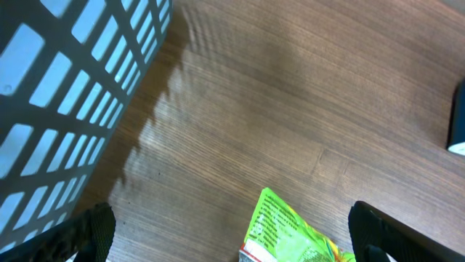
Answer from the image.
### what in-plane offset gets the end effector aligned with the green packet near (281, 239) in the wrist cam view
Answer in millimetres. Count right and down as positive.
(52, 141)

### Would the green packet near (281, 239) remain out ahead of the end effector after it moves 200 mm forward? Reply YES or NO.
NO.

